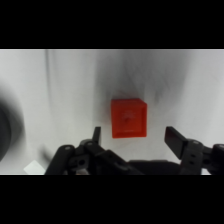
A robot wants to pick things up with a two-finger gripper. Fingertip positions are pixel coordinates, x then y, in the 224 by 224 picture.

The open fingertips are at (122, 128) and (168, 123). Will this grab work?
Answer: No

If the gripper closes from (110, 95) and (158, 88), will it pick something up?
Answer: No

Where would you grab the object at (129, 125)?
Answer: [[105, 117], [149, 115]]

